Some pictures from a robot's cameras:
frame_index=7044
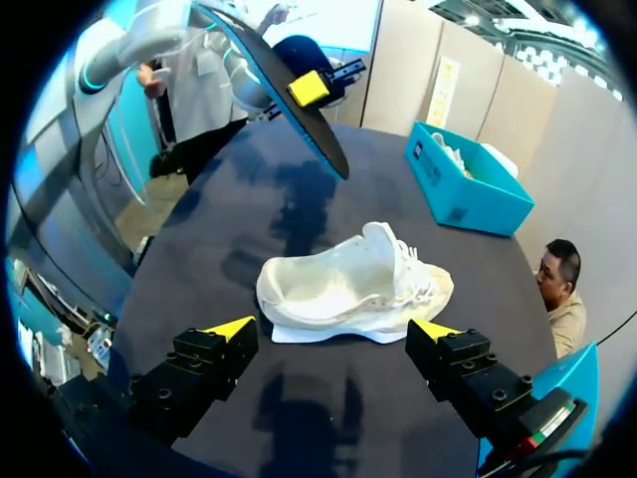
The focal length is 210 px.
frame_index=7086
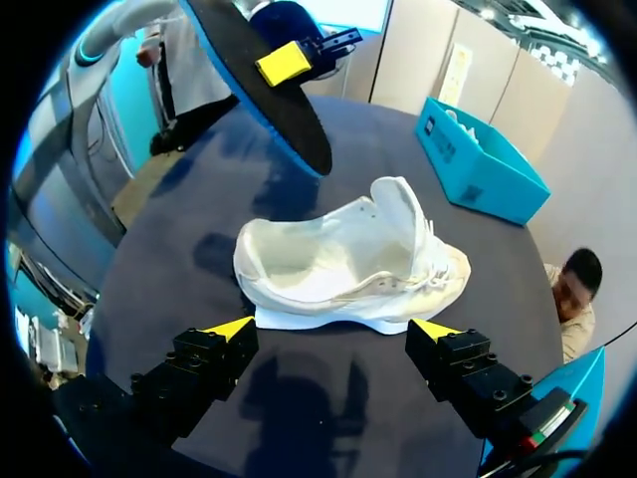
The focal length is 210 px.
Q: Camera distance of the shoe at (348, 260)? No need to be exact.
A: Roughly 22cm
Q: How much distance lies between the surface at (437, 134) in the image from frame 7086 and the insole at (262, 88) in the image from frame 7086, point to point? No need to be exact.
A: Roughly 51cm
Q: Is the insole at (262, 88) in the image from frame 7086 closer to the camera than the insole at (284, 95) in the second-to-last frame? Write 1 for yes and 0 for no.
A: 1
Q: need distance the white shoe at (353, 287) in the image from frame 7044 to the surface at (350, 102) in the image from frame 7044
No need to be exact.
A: Roughly 190cm
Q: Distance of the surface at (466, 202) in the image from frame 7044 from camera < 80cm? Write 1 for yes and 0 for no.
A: 1
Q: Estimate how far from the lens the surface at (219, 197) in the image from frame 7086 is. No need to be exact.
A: Roughly 32cm
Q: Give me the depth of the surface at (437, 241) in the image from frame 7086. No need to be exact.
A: Roughly 21cm
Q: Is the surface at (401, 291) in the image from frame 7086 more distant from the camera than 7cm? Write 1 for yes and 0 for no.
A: 1
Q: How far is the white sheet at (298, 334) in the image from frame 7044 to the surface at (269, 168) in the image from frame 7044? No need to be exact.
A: Roughly 44cm
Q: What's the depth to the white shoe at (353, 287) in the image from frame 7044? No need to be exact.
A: Roughly 25cm
